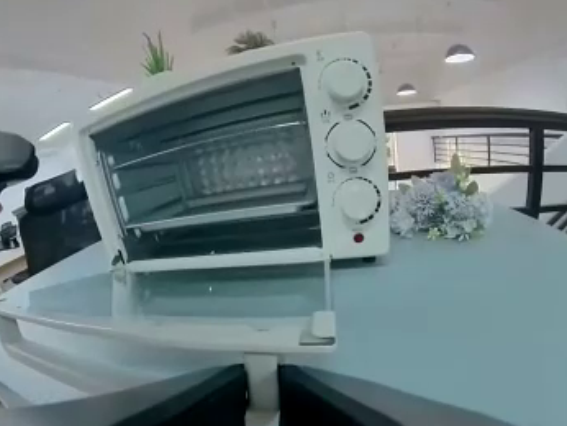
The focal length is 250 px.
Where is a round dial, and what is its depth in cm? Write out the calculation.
Pixel: (353, 141)
Edge pixels: (326, 142), (376, 142)
Apparent size = 376 − 326 = 50 px
Actual size ≈ 5.1 cm
Distance from the camera = focal length × actual size ÷ apparent size = 250 × 5.1 ÷ 50 = 25.5 cm
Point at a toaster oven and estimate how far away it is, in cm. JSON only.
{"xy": [254, 159], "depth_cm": 51.0}
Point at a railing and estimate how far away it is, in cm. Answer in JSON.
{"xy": [418, 118], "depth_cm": 72.8}
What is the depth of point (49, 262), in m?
0.96
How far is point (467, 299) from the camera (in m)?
0.21
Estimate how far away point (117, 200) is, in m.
0.36
